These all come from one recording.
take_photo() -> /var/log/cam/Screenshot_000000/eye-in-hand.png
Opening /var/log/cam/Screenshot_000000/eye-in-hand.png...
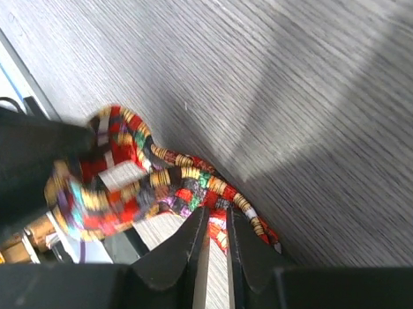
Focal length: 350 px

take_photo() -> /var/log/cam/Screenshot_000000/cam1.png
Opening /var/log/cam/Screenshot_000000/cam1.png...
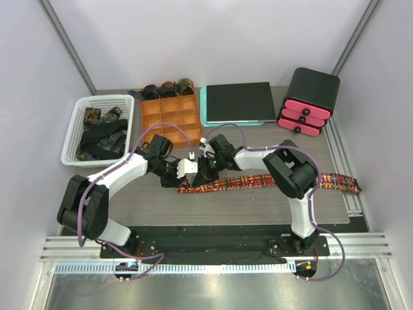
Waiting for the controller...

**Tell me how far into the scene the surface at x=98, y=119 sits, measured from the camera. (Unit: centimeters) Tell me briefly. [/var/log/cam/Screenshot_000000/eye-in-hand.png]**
It's roughly 16.1 centimeters from the lens.

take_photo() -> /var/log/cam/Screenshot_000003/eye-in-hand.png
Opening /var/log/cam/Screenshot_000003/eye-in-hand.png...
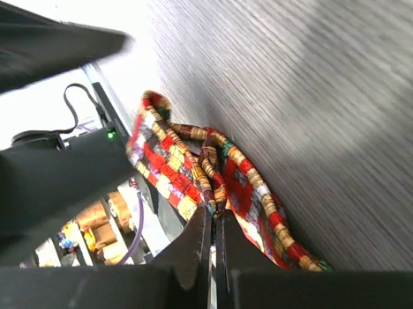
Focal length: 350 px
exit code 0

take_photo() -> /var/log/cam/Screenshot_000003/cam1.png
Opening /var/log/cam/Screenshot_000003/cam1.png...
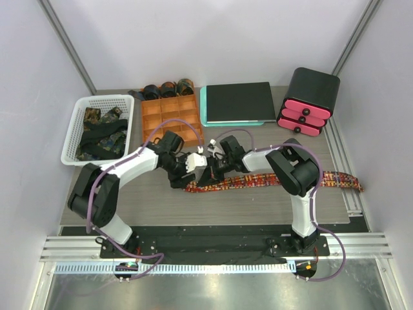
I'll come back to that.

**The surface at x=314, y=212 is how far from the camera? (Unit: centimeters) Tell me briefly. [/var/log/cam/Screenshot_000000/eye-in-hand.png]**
It's about 11.3 centimeters away.

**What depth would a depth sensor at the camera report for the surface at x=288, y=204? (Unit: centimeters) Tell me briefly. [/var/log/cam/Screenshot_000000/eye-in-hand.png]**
Looks like 12.2 centimeters.

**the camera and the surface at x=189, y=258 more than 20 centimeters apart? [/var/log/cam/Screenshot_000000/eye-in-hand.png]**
no

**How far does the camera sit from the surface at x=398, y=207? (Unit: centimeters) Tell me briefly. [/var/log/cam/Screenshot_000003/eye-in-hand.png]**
About 7.7 centimeters.

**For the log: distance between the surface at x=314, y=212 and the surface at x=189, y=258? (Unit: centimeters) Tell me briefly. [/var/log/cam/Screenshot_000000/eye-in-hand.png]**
My estimate is 4.6 centimeters.

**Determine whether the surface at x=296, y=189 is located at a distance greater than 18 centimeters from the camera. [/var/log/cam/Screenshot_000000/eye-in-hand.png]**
no

